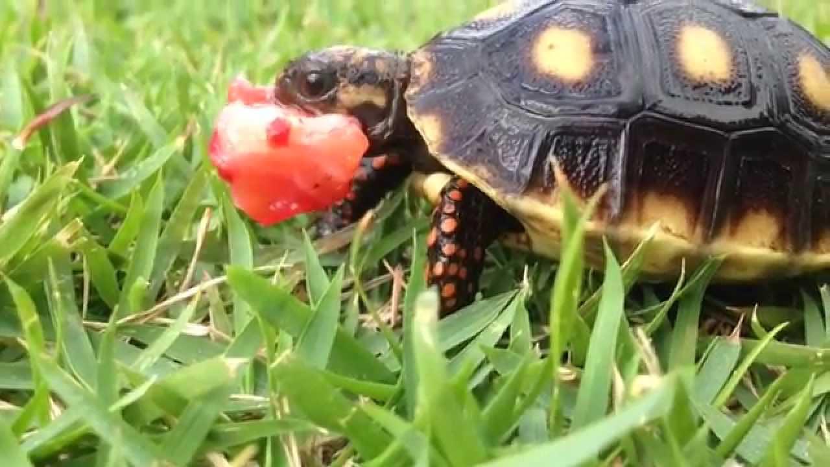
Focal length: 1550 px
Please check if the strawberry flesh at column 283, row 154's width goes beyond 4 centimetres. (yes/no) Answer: no
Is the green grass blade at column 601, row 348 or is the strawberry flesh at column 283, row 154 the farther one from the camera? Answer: the strawberry flesh
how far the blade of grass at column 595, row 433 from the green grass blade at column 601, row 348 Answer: 2.9 centimetres
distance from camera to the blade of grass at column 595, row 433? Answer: 18.7 centimetres
